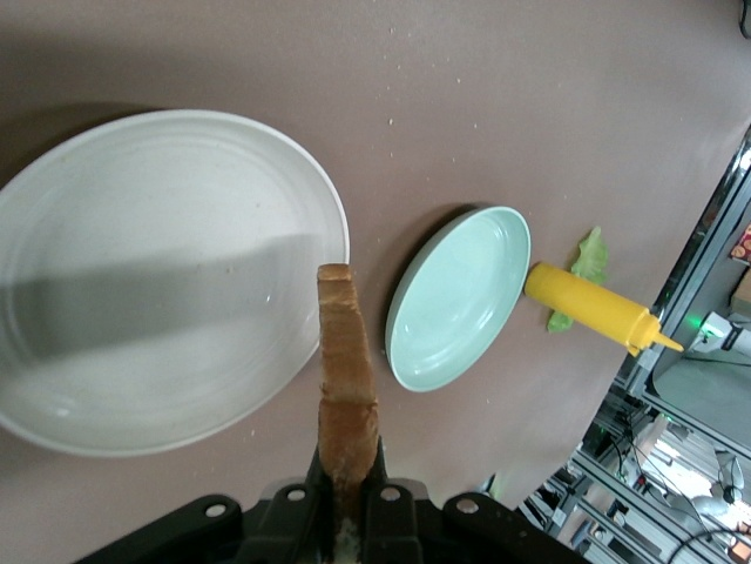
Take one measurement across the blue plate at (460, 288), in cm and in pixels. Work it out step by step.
Physical span ~ 19.8 cm
Edge pixels: (401, 383), (511, 208)
Apparent span = sqrt((511 - 401)**2 + (383 - 208)**2) = 207 px
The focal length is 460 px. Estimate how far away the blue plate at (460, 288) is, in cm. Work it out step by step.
Distance from the camera = focal length * physical span / apparent span = 460 * 19.8 / 207 = 44.0 cm
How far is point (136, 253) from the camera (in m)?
0.231
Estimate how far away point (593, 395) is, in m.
1.236
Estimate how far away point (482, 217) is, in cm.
42.3
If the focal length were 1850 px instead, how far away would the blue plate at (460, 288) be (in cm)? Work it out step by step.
Distance from the camera = focal length * physical span / apparent span = 1850 * 19.8 / 207 = 177.0 cm
